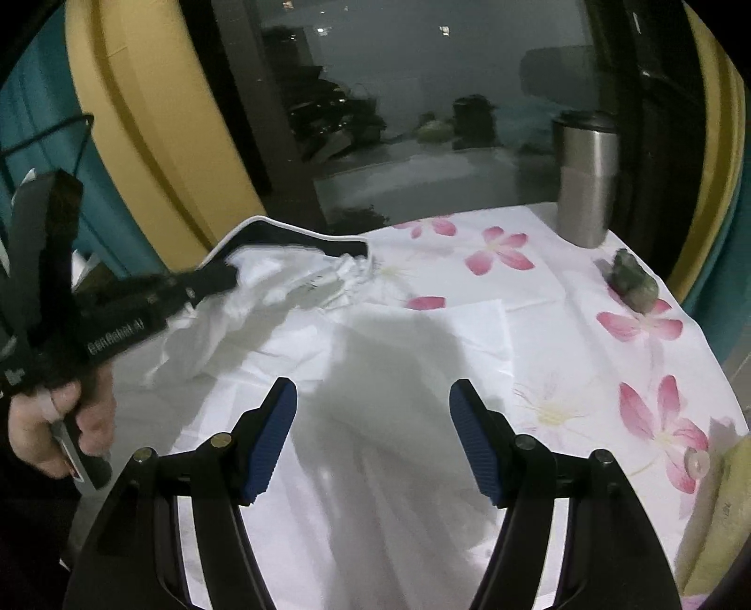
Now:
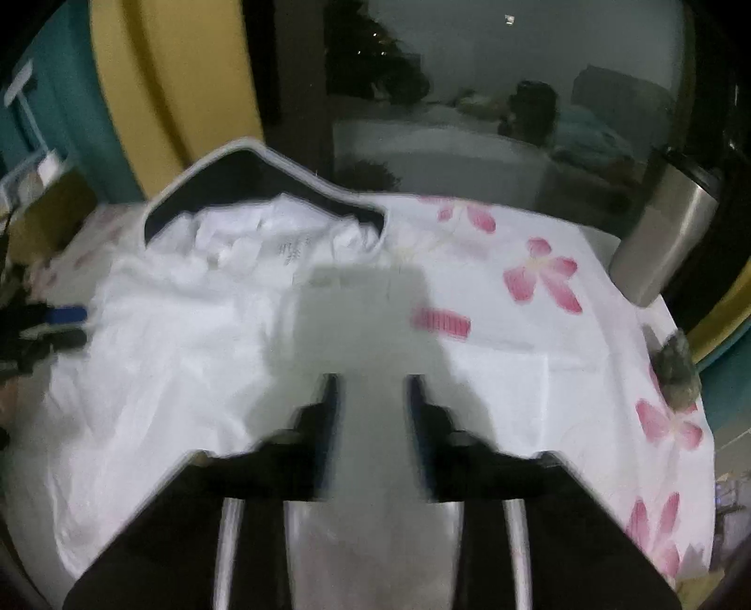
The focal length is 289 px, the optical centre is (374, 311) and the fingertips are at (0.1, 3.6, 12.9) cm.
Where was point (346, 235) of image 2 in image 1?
[345, 267]
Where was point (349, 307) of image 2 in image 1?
[357, 313]
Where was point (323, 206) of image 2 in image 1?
[323, 251]
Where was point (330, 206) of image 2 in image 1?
[329, 249]
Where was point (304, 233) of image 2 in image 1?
[315, 273]
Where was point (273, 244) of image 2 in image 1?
[293, 287]
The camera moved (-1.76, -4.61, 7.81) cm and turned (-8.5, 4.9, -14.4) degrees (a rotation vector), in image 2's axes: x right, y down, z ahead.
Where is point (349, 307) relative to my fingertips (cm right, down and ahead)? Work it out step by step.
In image 1: (357, 313)
Lens distortion: small
Without the rotation = (357, 313) rotated by (8.5, -4.9, 14.4) degrees = (337, 263)
Disparity in y = 263 - 307 = -44 px
Pixels from centre = 263 - 311 = -48 px
Depth = (focal length * move down - pixels from centre * move ahead) / disparity = (289 * (-4.61) - (-48) * 7.81) / (-44) = (-1332.29 - (-374.88)) / (-44) = -957.41 / (-44) = 21.8 cm
Right of the camera = (x - centre x) * depth / focal length = (349 - 374) * 21.8 / 289 = -1.9 cm
Down from the camera = (y - centre y) * depth / focal length = (307 - 311) * 21.8 / 289 = -0.3 cm
Offset = (right, down, depth) - fingertips = (-1.9, -0.3, 21.8) - (0.1, 3.6, 12.9) = (-2.0, -3.9, 8.9) cm
Would closing now pinch that exact spot? no
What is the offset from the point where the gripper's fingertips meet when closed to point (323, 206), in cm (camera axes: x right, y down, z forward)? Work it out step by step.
In image 1: (323, 251)
Lens distortion: too large to triangulate
Estimated depth ~ 24.1 cm
Right of the camera ~ -4.5 cm
Down from the camera ~ -9.3 cm
Offset = (right, down, depth) - fingertips = (-4.5, -9.3, 24.1) - (0.1, 3.6, 12.9) = (-4.6, -12.9, 11.2) cm
Would closing now pinch that exact spot? no
